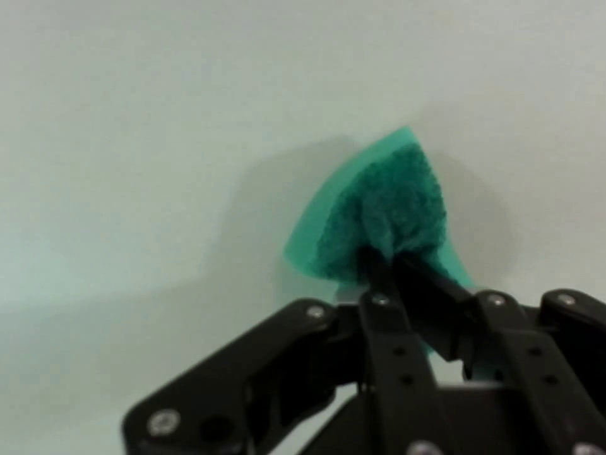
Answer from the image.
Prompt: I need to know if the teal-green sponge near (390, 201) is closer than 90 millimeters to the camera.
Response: no

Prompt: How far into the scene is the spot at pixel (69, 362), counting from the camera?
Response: about 182 millimeters

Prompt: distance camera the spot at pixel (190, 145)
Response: about 165 millimeters

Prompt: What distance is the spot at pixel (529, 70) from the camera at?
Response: about 169 millimeters

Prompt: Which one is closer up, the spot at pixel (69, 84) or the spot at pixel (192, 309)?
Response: the spot at pixel (69, 84)

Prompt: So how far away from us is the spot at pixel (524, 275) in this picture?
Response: about 191 millimeters

